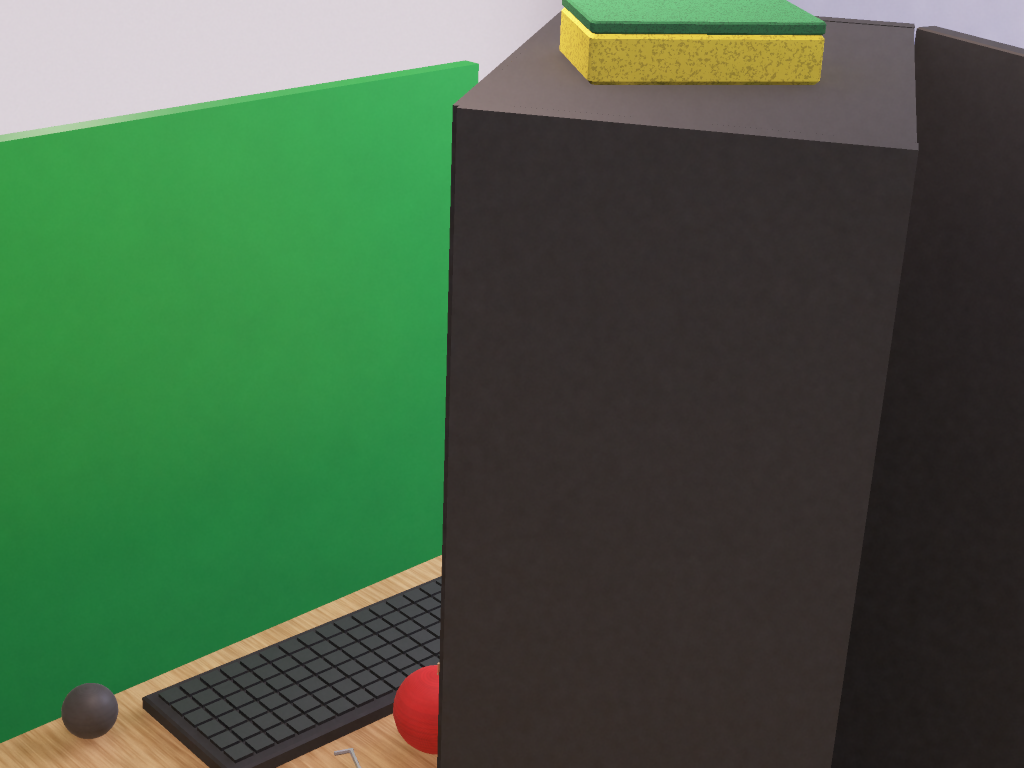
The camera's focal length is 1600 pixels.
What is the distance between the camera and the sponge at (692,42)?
0.74 m
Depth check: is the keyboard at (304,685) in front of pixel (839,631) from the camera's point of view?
no
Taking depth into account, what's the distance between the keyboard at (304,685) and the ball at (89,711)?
0.17 m
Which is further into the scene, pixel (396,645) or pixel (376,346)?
pixel (376,346)
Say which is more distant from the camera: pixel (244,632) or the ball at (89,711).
pixel (244,632)
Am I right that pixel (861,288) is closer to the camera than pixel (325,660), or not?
yes
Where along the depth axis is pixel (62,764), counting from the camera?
1.21 m
